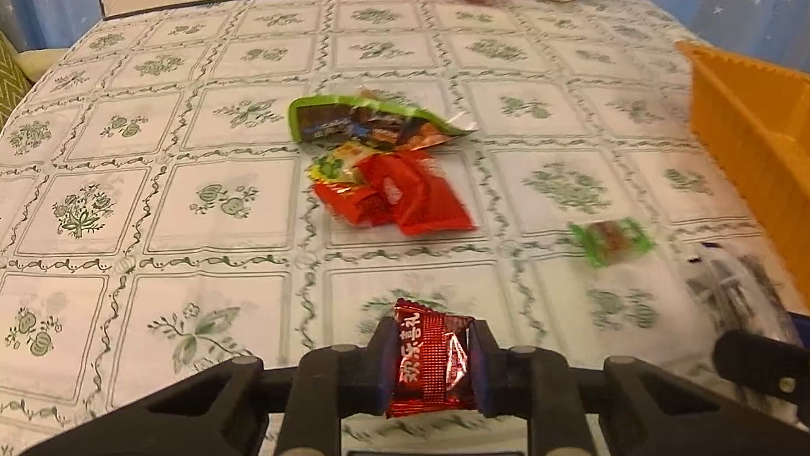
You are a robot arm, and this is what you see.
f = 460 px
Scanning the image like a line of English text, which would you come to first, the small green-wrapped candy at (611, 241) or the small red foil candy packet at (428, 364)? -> The small red foil candy packet.
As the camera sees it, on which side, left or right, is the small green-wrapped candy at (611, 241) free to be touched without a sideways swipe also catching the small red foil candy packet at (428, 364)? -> Right.
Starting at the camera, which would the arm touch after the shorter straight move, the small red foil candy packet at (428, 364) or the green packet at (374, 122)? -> The small red foil candy packet.
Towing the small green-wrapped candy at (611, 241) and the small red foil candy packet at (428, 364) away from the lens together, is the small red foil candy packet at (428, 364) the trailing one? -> Yes.
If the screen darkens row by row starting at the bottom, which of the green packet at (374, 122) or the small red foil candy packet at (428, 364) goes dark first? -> The small red foil candy packet.
